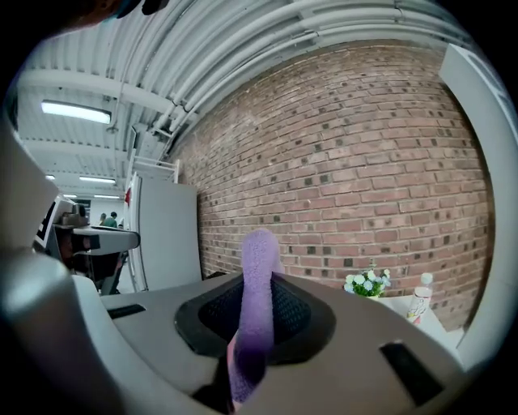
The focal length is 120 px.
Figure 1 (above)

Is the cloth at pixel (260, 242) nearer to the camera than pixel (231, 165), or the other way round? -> the cloth at pixel (260, 242)
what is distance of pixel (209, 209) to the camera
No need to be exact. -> 105 centimeters
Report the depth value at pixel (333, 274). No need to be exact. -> 50 centimeters
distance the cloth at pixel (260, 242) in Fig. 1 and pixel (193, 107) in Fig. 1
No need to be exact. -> 173 centimeters
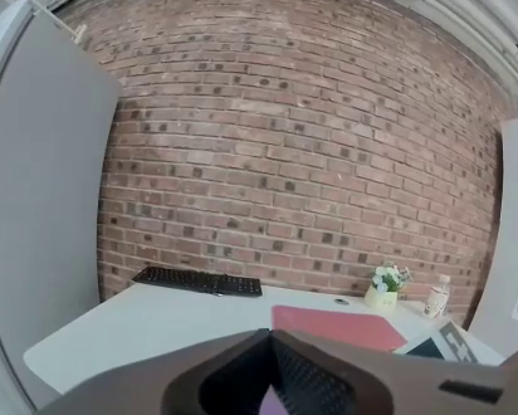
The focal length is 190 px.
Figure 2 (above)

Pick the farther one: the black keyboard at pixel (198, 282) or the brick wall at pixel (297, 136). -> the brick wall
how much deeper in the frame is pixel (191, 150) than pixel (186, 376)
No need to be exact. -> 68 centimeters
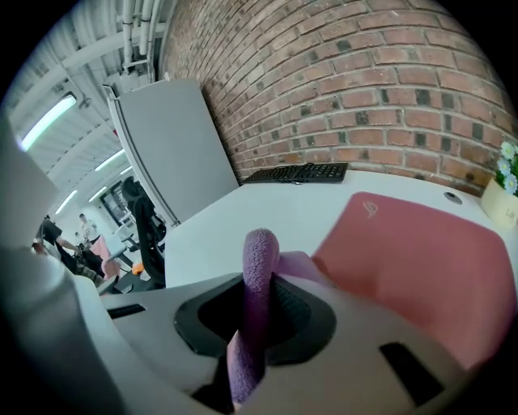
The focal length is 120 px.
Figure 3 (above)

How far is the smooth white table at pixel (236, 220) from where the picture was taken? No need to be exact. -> 33 centimeters
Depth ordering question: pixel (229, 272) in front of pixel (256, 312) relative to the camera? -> no
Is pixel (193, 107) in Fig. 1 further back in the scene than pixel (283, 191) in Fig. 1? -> yes
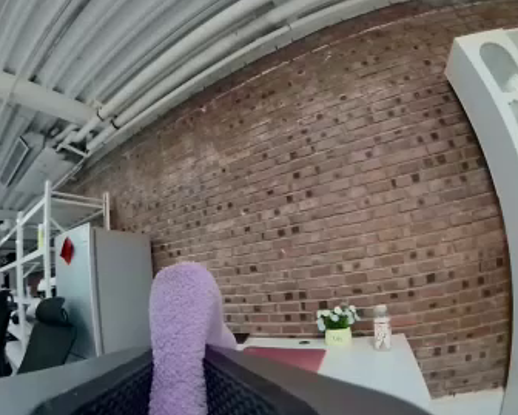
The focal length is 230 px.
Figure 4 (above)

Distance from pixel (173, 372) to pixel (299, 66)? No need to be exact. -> 172 centimeters
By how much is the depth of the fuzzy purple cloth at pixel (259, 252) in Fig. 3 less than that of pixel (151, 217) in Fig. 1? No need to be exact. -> 62 centimeters
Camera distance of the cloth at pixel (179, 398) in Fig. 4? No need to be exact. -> 7 centimeters
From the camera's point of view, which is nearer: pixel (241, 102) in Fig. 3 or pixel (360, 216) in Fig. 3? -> pixel (360, 216) in Fig. 3
